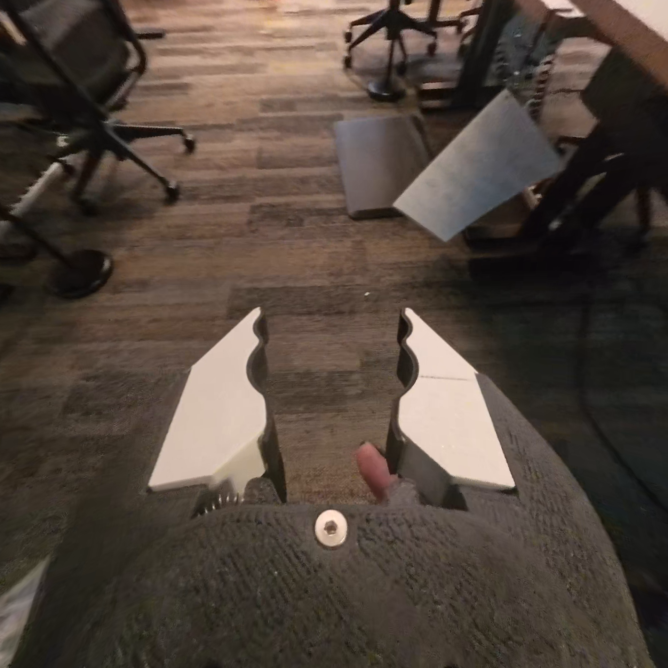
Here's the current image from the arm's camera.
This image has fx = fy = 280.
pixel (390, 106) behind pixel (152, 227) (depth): 0.41 m
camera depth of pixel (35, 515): 0.81 m
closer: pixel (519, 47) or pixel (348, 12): Pixel (519, 47)
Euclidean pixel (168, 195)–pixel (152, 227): 0.22 m
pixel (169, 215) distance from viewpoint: 1.34 m
